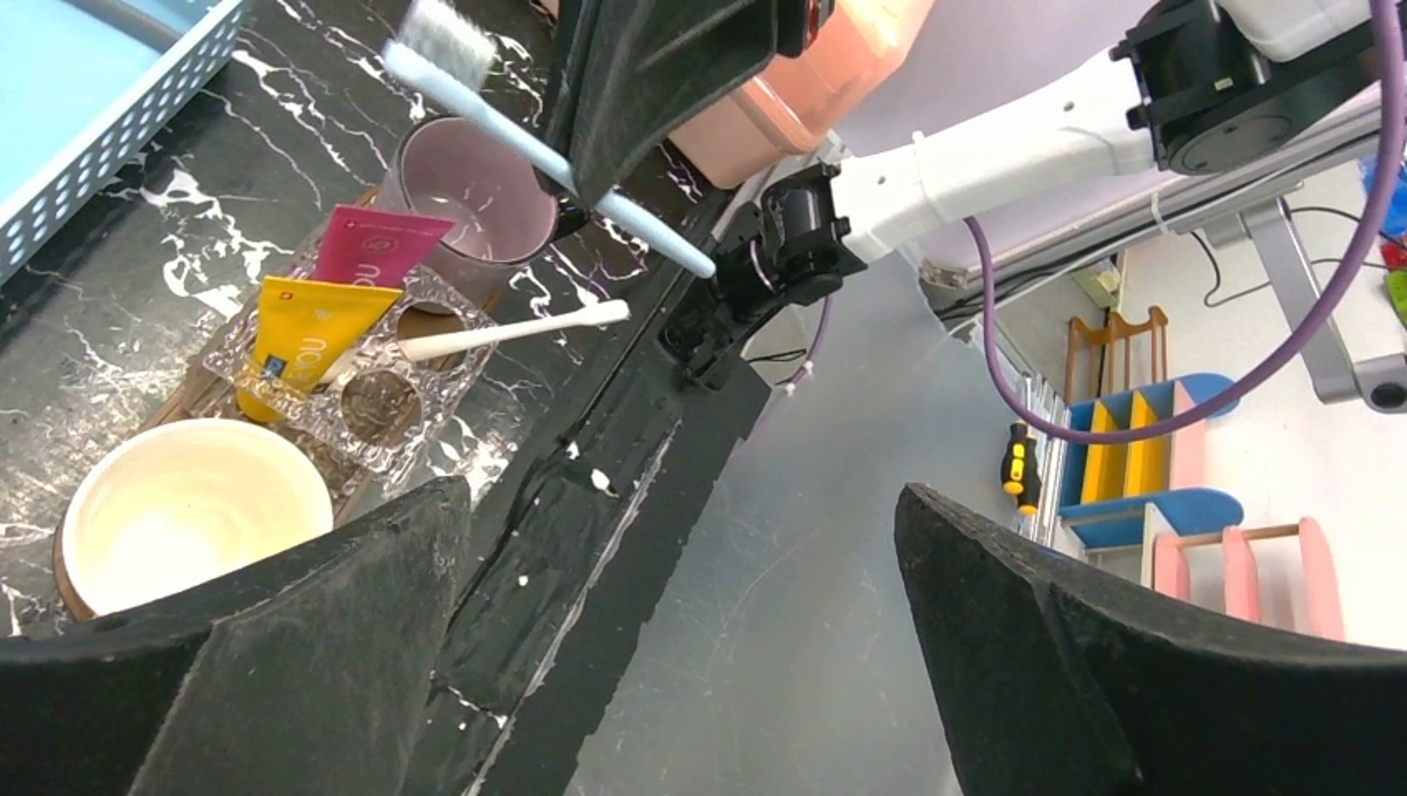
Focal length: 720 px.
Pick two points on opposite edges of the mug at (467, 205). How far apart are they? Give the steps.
Physical size: about 8.6 cm
Endpoints: (398, 147), (530, 258)
Size in the image = sqrt((530 - 398)^2 + (258 - 147)^2) = 172 px
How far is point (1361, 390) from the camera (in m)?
0.647
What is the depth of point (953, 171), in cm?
47.4
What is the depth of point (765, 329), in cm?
66.3
